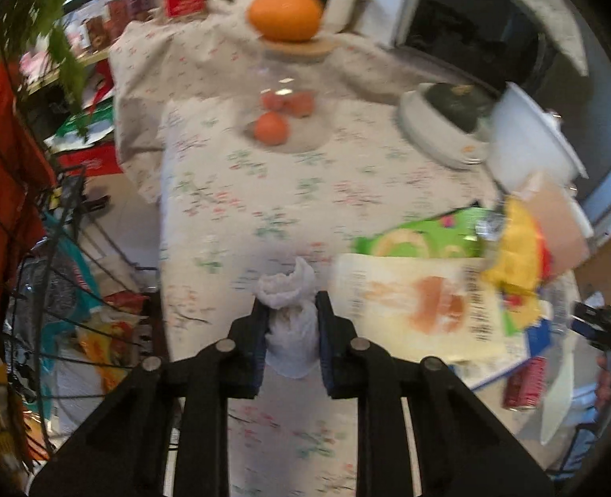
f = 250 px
- As seen in the photo, which lies farther from the camera: the surface at (464, 140) or the crumpled white tissue? Answer "not visible" if you can't see it.
= surface at (464, 140)
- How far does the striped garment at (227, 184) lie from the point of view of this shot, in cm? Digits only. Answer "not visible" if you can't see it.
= not visible
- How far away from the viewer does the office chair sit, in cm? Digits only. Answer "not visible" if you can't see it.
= not visible
